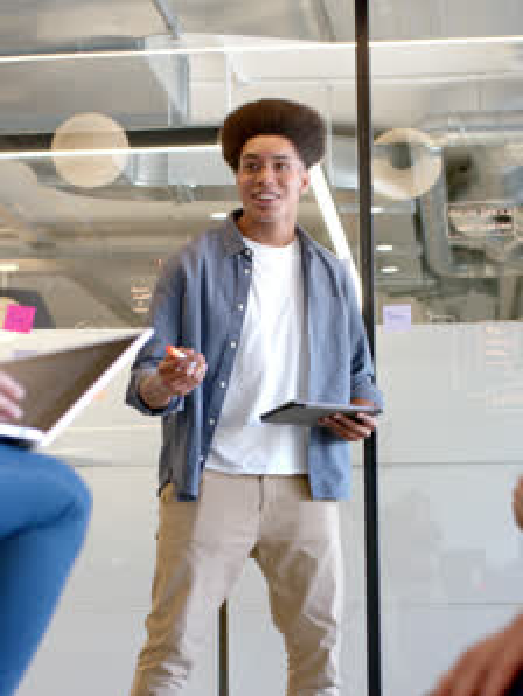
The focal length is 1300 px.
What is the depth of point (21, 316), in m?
3.613
